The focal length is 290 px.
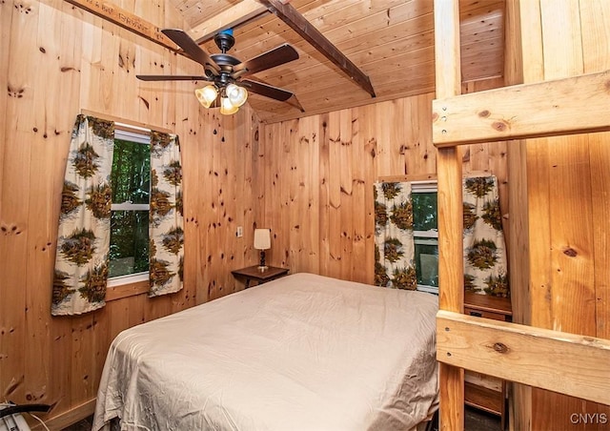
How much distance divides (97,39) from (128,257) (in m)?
1.79

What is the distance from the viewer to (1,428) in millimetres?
1494

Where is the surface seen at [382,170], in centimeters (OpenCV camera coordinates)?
(81, -47, 303)

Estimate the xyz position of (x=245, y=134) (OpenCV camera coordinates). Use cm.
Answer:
(-75, -101, 363)

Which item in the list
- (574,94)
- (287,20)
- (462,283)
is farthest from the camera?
(287,20)

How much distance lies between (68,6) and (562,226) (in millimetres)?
3159

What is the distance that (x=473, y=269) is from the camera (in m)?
2.46

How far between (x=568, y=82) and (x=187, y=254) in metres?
2.98

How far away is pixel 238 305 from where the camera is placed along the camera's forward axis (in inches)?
89.4

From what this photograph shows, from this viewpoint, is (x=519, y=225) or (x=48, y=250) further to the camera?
(x=48, y=250)

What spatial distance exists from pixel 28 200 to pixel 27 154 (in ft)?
1.00

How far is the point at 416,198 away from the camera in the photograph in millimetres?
2934

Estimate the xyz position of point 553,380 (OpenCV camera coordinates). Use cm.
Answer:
(54, 36, 63)

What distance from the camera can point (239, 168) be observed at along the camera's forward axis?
355cm

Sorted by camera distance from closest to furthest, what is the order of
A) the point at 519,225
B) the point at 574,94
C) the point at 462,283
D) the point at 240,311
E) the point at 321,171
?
1. the point at 574,94
2. the point at 462,283
3. the point at 519,225
4. the point at 240,311
5. the point at 321,171

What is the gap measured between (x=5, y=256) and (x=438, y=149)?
2.57 m

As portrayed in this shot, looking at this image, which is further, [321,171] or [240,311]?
[321,171]

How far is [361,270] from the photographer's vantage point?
10.3 feet

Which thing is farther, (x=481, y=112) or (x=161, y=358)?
(x=161, y=358)

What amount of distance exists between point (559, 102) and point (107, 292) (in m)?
2.86

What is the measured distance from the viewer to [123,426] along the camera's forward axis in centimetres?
145

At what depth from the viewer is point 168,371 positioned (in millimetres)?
1365

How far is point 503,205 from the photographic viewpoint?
243 cm
